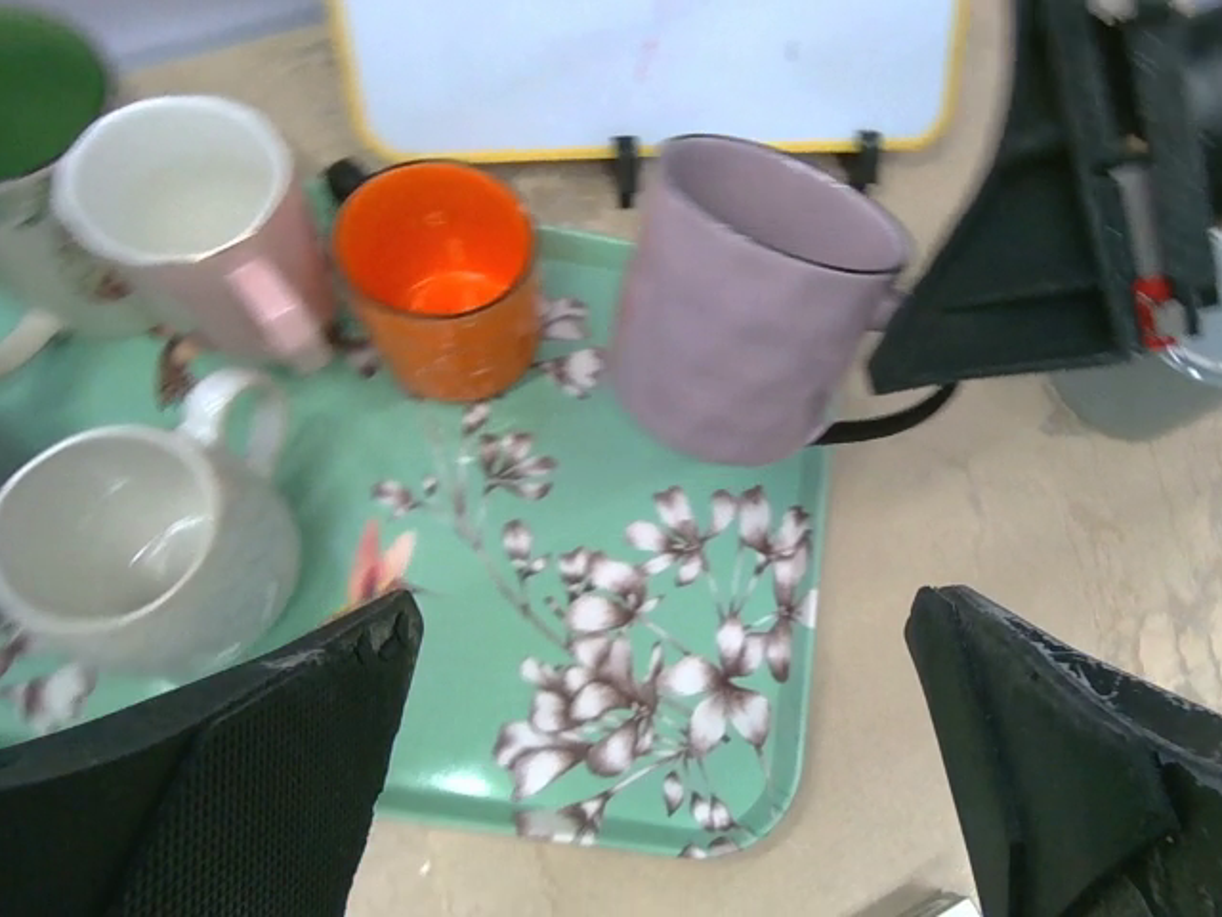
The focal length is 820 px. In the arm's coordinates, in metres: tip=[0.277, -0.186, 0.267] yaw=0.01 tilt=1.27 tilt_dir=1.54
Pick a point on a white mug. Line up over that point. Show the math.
White mug: at (138, 533)
Where the gripper would land: (635, 753)
Offset right in the picture ≈ -0.209 m
Offset up in the picture ≈ 0.076 m
Picture right, in the arm's axes = (cos(yaw), sin(yaw)) = (cos(0.01), sin(0.01)) = (1.000, 0.010)
Picture up, in the arm's axes = (-sin(yaw), cos(yaw)) = (-0.010, 1.000)
Move = offset right * picture right + offset up * picture up = -0.209 * (1.000, 0.010) + 0.076 * (-0.010, 1.000) = (-0.210, 0.074) m
Goal = tip + move = (0.277, -0.186) + (-0.210, 0.074) = (0.067, -0.112) m
Length of the move = sqrt((-0.210)^2 + 0.074^2) = 0.223 m
Lined up before moving (within 0.02 m)? 0.223 >= 0.02, so no
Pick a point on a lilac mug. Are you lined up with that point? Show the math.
Lilac mug: at (772, 253)
Where the gripper would land: (635, 753)
Offset right in the picture ≈ 0.025 m
Offset up in the picture ≈ 0.113 m
Picture right, in the arm's axes = (cos(yaw), sin(yaw)) = (cos(0.01), sin(0.01)) = (1.000, 0.010)
Picture up, in the arm's axes = (-sin(yaw), cos(yaw)) = (-0.010, 1.000)
Move = offset right * picture right + offset up * picture up = 0.025 * (1.000, 0.010) + 0.113 * (-0.010, 1.000) = (0.024, 0.113) m
Goal = tip + move = (0.277, -0.186) + (0.024, 0.113) = (0.301, -0.073) m
Length of the move = sqrt(0.024^2 + 0.113^2) = 0.116 m
Lined up (within 0.02 m)? 0.116 >= 0.02, so no
